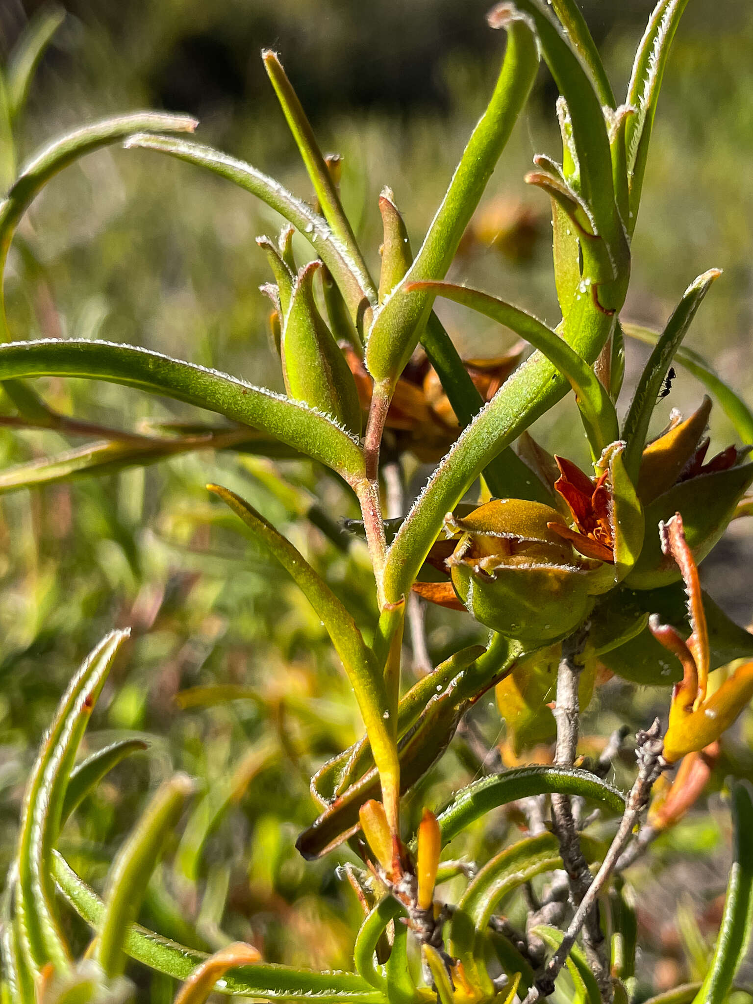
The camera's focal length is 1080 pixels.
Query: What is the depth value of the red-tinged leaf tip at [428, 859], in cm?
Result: 7.1 cm
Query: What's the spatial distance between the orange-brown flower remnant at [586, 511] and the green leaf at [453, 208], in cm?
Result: 2.5 cm
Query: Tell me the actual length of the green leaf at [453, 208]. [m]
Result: 0.025 m
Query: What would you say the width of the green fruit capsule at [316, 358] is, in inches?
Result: 0.2 in
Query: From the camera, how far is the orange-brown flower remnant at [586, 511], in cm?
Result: 8.2 cm
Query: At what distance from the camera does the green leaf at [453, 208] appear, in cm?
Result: 7.1 cm
